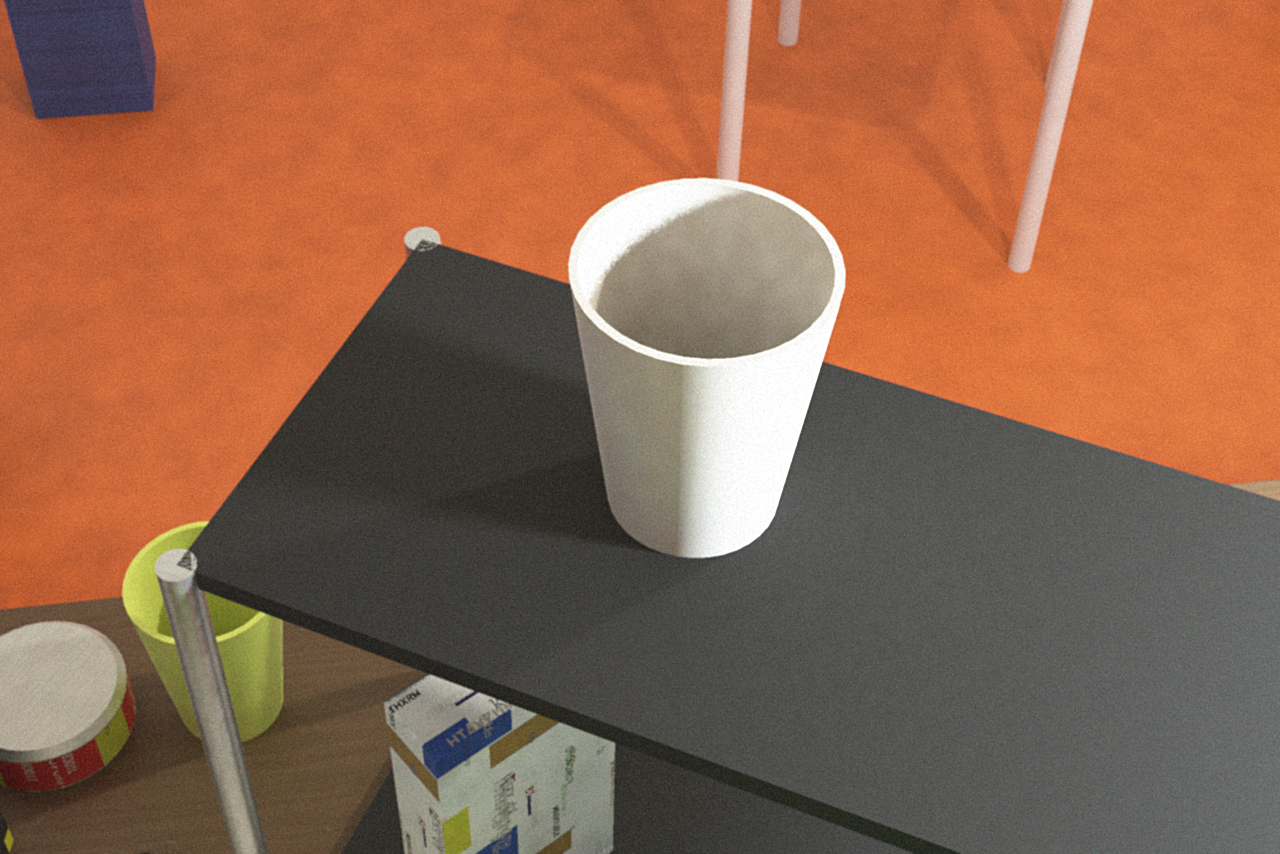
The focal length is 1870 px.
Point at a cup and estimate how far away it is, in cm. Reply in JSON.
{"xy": [701, 300], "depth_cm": 65.5}
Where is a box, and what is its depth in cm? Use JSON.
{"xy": [495, 776], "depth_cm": 77.9}
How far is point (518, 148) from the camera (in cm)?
248.9
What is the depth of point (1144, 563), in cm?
65.8
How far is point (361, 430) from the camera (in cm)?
69.3
